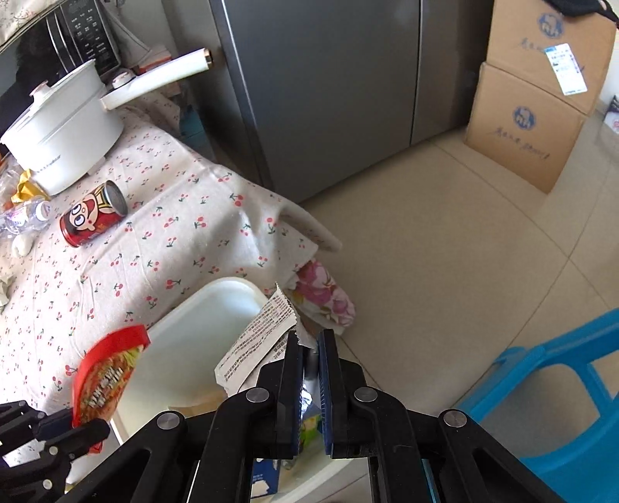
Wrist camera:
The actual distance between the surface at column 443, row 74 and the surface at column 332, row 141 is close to 39.5 cm.
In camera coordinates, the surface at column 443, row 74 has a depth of 53.4 cm.
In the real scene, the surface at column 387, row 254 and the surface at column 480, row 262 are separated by 21.1 cm, point to point.
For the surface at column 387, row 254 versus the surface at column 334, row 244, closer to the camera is the surface at column 334, row 244.
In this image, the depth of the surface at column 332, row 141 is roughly 51.6 cm.
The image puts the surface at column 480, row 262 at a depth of 50.3 cm.
